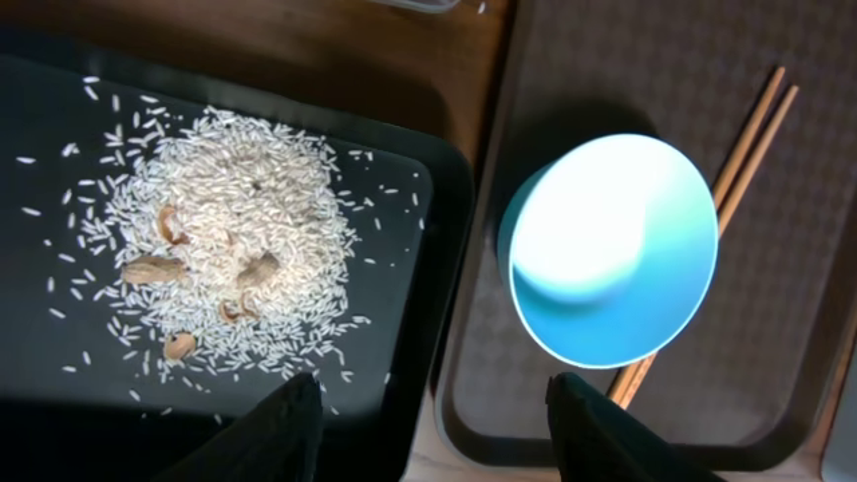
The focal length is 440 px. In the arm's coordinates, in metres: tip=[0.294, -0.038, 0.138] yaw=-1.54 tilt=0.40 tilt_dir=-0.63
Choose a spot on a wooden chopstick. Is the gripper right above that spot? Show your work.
Wooden chopstick: pixel (632, 375)
Spot straight below the gripper: (363, 266)
Error right in the picture ≈ 0.175 m
Error up in the picture ≈ -0.080 m
Picture right, in the arm's axes = (cos(yaw), sin(yaw)) = (cos(-1.54), sin(-1.54)) = (0.031, -1.000)
Picture up, in the arm's axes = (-sin(yaw), cos(yaw)) = (1.000, 0.031)
Move = error right × picture right + error up × picture up = 0.175 × (0.031, -1.000) + (-0.080) × (1.000, 0.031) = (-0.075, -0.177) m
Target = tip + move = (0.294, -0.038) + (-0.075, -0.177) = (0.219, -0.215) m
Distance to move = √((-0.075)² + (-0.177)²) = 0.192 m
Lined up (within 0.02 m)? 0.192 ≥ 0.02, so no
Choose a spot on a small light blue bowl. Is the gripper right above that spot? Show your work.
Small light blue bowl: pixel (603, 320)
Spot straight below the gripper: (363, 266)
Error right in the picture ≈ 0.137 m
Error up in the picture ≈ -0.035 m
Picture right, in the arm's axes = (cos(yaw), sin(yaw)) = (cos(-1.54), sin(-1.54)) = (0.031, -1.000)
Picture up, in the arm's axes = (-sin(yaw), cos(yaw)) = (1.000, 0.031)
Move = error right × picture right + error up × picture up = 0.137 × (0.031, -1.000) + (-0.035) × (1.000, 0.031) = (-0.031, -0.138) m
Target = tip + move = (0.294, -0.038) + (-0.031, -0.138) = (0.263, -0.176) m
Distance to move = √((-0.031)² + (-0.138)²) = 0.141 m
Lined up (within 0.02 m)? 0.141 ≥ 0.02, so no
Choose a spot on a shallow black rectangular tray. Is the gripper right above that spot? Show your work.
Shallow black rectangular tray: pixel (75, 427)
Spot straight below the gripper: (363, 266)
Error right in the picture ≈ -0.141 m
Error up in the picture ≈ -0.076 m
Picture right, in the arm's axes = (cos(yaw), sin(yaw)) = (cos(-1.54), sin(-1.54)) = (0.031, -1.000)
Picture up, in the arm's axes = (-sin(yaw), cos(yaw)) = (1.000, 0.031)
Move = error right × picture right + error up × picture up = -0.141 × (0.031, -1.000) + (-0.076) × (1.000, 0.031) = (-0.080, 0.139) m
Target = tip + move = (0.294, -0.038) + (-0.080, 0.139) = (0.214, 0.101) m
Distance to move = √((-0.080)² + 0.139²) = 0.160 m
Lined up (within 0.02 m)? 0.160 ≥ 0.02, so no
